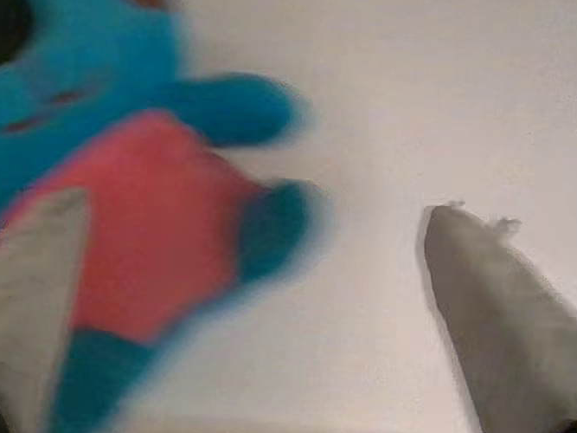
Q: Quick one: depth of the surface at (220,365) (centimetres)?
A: It's roughly 24.1 centimetres from the lens.
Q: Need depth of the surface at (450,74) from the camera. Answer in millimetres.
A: 325 millimetres.
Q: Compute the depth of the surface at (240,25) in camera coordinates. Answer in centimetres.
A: Its depth is about 29.9 centimetres.
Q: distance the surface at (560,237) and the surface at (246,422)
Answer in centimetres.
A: Best guess: 18.7 centimetres.
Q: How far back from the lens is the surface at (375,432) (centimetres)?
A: It's 25.2 centimetres away.
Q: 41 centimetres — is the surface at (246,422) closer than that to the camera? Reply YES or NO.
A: YES
